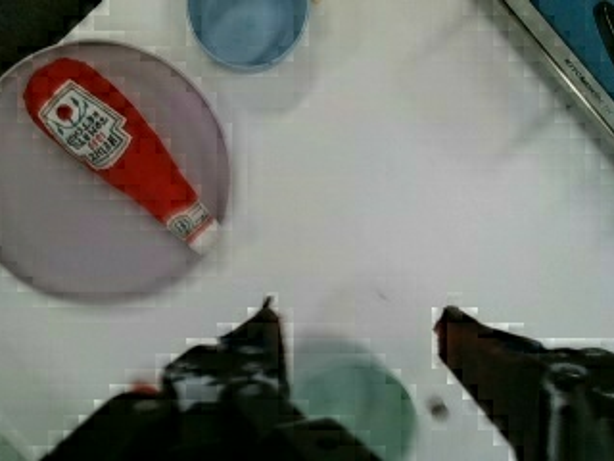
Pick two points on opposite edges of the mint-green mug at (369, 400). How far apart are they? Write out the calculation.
Physical span ≈ 14.0 cm
Edges: (293, 354), (415, 428)
Span in the image = √((415 − 293)² + (428 − 354)²) = 143 px
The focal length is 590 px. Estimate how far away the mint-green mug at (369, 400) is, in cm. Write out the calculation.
Distance = focal length × physical span / span in the image = 590 × 14.0 / 143 = 57.8 cm
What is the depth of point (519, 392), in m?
0.129
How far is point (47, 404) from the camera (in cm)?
58.6
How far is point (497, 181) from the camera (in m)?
0.591
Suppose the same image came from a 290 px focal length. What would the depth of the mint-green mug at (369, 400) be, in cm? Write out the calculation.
Distance = focal length × physical span / span in the image = 290 × 14.0 / 143 = 28.4 cm
